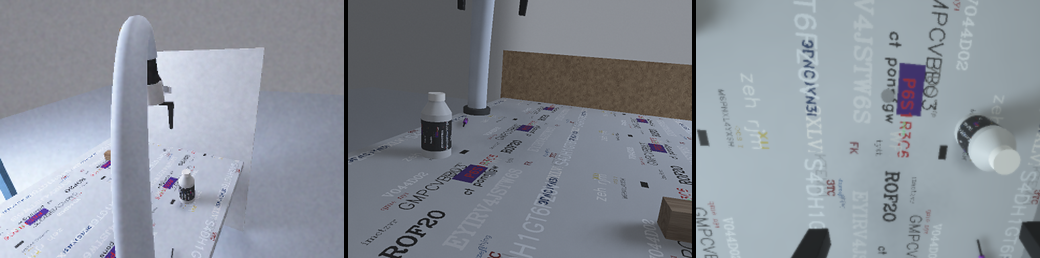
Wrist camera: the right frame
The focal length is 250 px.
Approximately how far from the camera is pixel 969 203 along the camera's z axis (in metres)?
0.39

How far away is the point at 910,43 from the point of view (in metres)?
0.34

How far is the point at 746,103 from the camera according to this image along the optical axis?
0.38 meters

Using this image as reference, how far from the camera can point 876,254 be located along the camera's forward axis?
435 millimetres

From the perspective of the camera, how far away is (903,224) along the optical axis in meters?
0.41
